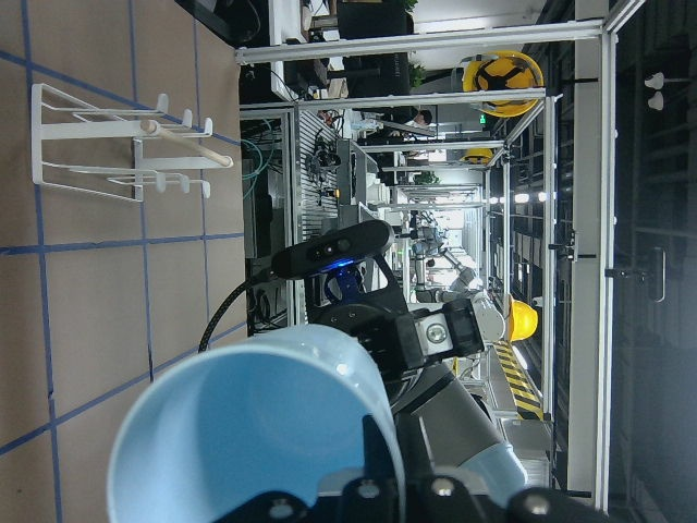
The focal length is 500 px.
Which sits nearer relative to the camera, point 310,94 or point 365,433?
point 365,433

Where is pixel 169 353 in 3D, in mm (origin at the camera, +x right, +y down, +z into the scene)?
(-357, 176, 989)

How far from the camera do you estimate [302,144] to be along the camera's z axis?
6.653 ft

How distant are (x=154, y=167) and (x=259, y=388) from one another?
30.39 inches

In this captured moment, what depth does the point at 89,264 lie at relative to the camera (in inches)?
29.99

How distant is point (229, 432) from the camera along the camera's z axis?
184 millimetres

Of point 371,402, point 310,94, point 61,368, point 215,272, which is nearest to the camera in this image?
point 371,402

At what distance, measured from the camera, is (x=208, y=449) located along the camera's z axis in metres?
0.175

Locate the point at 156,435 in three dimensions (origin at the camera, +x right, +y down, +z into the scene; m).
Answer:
(-0.059, 0.052, 0.152)

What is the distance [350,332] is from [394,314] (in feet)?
0.103

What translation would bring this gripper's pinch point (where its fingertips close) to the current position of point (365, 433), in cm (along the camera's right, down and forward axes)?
(-0.8, -0.9, -1.5)

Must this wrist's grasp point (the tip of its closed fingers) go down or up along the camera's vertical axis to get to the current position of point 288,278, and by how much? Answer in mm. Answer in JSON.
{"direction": "up", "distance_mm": 47}

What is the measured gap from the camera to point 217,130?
1.204 metres

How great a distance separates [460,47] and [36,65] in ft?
3.140

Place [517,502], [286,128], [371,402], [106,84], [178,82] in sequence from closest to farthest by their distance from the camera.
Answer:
1. [517,502]
2. [371,402]
3. [106,84]
4. [178,82]
5. [286,128]

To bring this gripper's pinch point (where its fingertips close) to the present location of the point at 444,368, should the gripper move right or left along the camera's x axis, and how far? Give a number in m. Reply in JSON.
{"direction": "right", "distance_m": 0.068}

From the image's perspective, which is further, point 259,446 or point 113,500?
point 259,446

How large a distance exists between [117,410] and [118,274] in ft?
0.733

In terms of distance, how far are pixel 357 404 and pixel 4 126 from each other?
63.1 cm

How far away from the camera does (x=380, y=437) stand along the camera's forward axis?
0.458 feet

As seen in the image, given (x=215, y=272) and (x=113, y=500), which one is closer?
(x=113, y=500)

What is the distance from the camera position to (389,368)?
0.270 meters

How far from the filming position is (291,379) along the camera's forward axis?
0.648ft

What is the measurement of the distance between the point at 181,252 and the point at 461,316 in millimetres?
880

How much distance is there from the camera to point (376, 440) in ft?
0.456

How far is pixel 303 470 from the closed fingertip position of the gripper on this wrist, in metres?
0.047

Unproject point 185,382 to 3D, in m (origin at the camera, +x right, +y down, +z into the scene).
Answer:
(-0.052, 0.038, 0.159)
